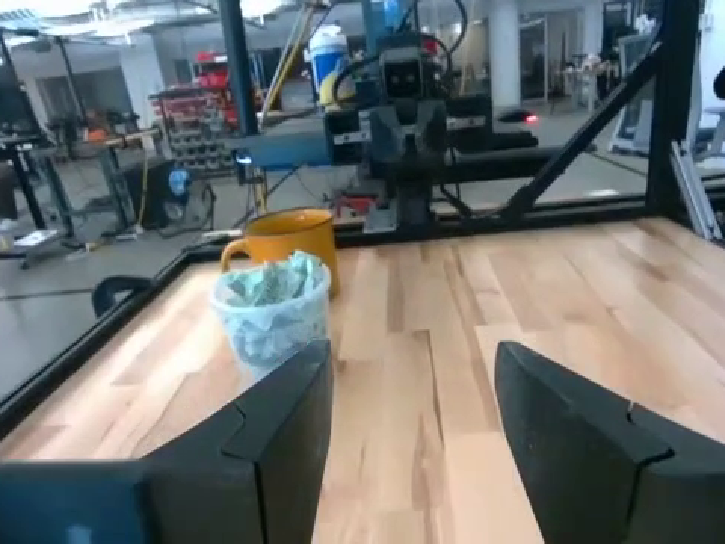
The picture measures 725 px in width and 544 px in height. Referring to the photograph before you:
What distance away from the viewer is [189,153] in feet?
12.881

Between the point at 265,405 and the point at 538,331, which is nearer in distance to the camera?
the point at 265,405

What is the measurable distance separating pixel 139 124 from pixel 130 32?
0.668 meters

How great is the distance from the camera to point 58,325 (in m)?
2.279

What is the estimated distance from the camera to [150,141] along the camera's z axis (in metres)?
3.867

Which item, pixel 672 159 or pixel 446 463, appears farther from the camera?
pixel 672 159

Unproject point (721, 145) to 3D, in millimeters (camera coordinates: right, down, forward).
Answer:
(1918, -675, 2560)

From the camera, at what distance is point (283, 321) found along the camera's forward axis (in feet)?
1.390

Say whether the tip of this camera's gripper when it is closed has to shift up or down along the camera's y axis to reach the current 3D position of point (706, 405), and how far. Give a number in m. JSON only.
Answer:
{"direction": "down", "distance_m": 0.082}

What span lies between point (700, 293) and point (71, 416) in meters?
0.639

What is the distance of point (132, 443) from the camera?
1.343ft

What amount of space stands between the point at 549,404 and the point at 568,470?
10 millimetres

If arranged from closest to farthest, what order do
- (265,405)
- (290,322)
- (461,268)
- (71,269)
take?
(265,405) < (290,322) < (461,268) < (71,269)

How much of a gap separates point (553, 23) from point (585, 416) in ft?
12.652

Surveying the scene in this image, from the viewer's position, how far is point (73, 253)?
10.354 feet

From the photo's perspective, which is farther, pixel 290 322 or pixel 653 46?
pixel 653 46

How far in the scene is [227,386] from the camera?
0.465 meters

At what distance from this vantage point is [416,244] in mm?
708

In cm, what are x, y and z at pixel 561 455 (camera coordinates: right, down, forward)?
(3.1, 2.9, 7.6)

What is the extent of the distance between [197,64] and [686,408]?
4.132 meters

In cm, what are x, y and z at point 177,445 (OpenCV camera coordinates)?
(-2.4, 2.2, 6.2)

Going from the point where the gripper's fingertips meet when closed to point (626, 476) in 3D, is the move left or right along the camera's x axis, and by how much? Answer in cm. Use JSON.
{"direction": "right", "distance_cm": 2.1}

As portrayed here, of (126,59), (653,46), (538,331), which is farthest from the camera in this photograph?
(126,59)

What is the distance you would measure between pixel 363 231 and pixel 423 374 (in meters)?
0.342

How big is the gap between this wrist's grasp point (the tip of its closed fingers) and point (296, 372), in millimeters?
32

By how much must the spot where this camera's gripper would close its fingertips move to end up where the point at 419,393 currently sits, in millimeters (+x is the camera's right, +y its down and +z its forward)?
(36, 84, 307)

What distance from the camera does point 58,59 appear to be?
12.038 ft
